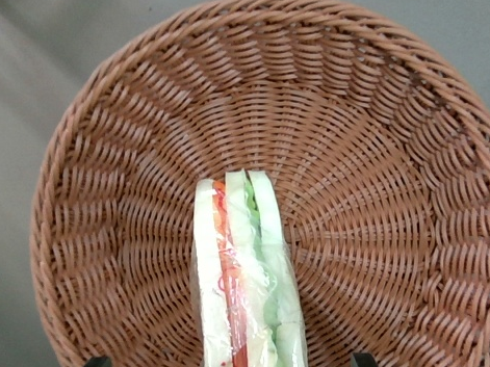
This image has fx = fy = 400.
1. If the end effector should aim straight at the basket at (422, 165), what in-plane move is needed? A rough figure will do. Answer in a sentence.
Lining up the fingers on the basket at (422, 165) means moving them 119mm to the right and 66mm up.
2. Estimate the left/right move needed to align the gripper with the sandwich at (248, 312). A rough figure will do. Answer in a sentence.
Measured sideways from the fingers, the position of the sandwich at (248, 312) is 7mm to the right.
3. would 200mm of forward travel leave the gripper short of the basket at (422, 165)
no
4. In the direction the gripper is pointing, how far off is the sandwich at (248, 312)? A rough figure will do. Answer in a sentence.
Along the tool axis, the sandwich at (248, 312) sits beyond the tool tip by 32mm.
